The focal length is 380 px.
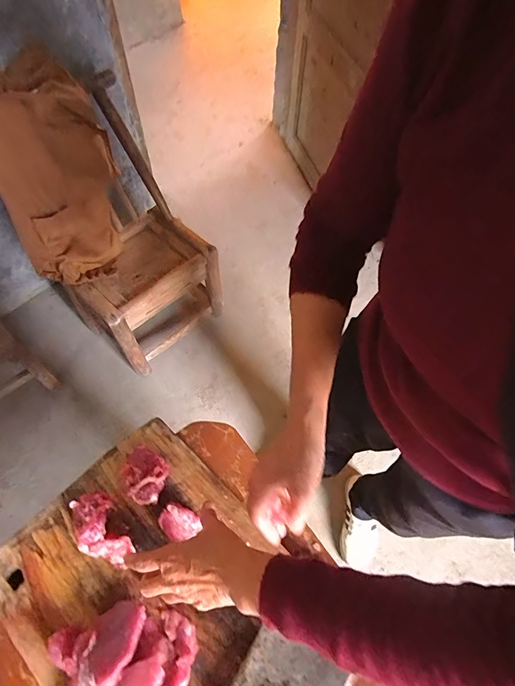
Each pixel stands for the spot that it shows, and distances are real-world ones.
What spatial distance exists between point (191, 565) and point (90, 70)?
4.070 feet

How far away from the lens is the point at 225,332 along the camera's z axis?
1.350m

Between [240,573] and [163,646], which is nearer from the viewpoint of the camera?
[240,573]

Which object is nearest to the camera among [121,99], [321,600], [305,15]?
[321,600]

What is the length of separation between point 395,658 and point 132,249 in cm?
111.4

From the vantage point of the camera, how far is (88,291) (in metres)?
1.037

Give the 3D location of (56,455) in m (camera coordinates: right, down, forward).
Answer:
(-0.623, 0.350, 1.155)

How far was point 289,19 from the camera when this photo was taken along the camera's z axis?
1494 millimetres

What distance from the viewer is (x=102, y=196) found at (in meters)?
1.053

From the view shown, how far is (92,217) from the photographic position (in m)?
1.015

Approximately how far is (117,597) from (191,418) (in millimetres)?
760

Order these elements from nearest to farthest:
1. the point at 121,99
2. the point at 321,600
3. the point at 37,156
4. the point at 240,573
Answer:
1. the point at 321,600
2. the point at 240,573
3. the point at 37,156
4. the point at 121,99

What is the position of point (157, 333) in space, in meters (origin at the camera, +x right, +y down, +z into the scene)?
(-0.348, -0.031, 1.310)

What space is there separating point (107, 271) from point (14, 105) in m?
0.419

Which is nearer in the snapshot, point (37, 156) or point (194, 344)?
point (37, 156)

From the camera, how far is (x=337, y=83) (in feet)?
4.642

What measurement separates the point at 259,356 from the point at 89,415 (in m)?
0.597

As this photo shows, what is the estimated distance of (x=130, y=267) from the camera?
110.5 cm

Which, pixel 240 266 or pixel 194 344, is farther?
pixel 240 266

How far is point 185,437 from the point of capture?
0.546 metres

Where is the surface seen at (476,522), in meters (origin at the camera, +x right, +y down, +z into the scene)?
(0.249, 0.204, 0.427)

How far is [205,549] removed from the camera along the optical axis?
0.347 meters

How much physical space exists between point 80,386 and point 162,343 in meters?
0.298
